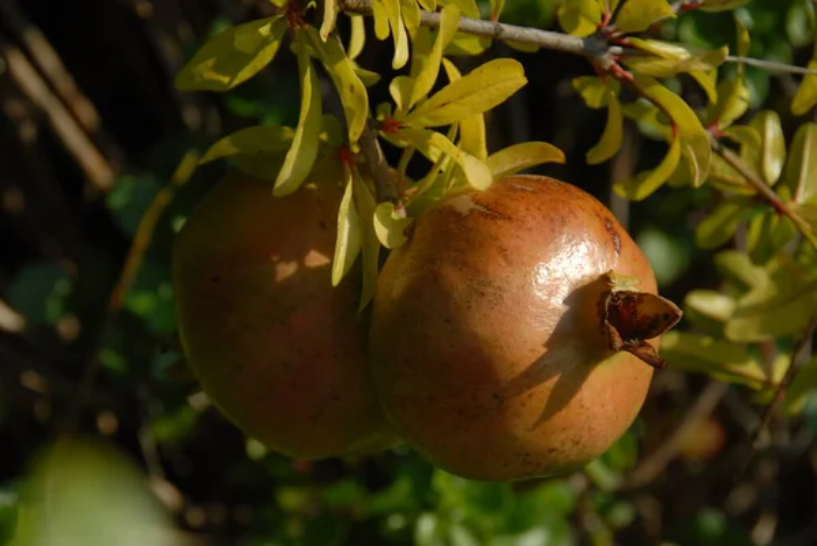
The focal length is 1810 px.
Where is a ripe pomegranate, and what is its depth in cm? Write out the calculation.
Position in the image: (516, 331)
Opposite edges: (445, 467), (584, 192)
Apparent size = sqrt((584 - 445)^2 + (467 - 192)^2) = 308 px
Actual size: about 8.5 cm
Depth = focal length * actual size / apparent size = 1810 * 8.5 / 308 = 50.0 cm
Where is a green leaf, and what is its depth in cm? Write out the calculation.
Position in the image: (304, 130)
Opposite edges: (292, 192), (302, 33)
Apparent size = sqrt((302 - 292)^2 + (192 - 33)^2) = 159 px
Actual size: about 4.4 cm
Depth = focal length * actual size / apparent size = 1810 * 4.4 / 159 = 50.1 cm
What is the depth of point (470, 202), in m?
0.516
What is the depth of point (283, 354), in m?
0.536
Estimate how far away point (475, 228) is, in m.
0.506
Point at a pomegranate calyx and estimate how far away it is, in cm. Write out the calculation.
Position in the image: (636, 319)
Opposite edges: (610, 271), (665, 366)
Apparent size = sqrt((665 - 610)^2 + (366 - 271)^2) = 110 px
Actual size: about 3.0 cm
Depth = focal length * actual size / apparent size = 1810 * 3.0 / 110 = 49.4 cm
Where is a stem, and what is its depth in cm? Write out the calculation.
Position in the image: (379, 166)
Opposite edges: (365, 125), (391, 202)
Apparent size = sqrt((391 - 365)^2 + (202 - 125)^2) = 81 px
Actual size: about 2.4 cm
Depth = focal length * actual size / apparent size = 1810 * 2.4 / 81 = 53.6 cm
